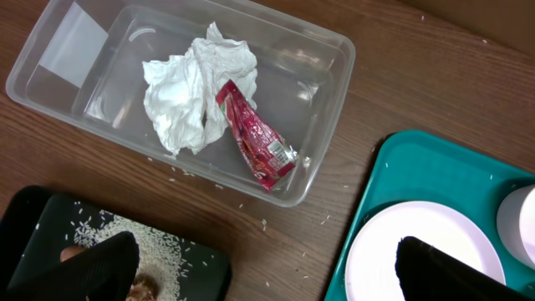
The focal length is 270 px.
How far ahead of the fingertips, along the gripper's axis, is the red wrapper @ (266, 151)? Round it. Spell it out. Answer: twenty-four centimetres
